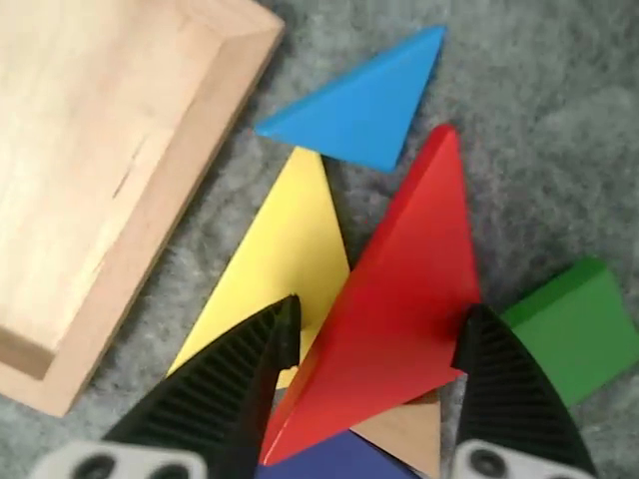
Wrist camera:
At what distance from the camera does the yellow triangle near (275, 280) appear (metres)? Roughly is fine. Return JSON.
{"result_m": 0.12}
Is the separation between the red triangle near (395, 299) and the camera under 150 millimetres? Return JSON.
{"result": true}
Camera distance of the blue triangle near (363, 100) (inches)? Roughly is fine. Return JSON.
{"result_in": 4}
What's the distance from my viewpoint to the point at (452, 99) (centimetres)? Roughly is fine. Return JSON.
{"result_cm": 11}
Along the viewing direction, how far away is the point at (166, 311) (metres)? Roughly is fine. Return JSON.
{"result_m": 0.13}
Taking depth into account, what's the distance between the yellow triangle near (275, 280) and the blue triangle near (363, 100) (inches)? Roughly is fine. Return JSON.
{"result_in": 2}
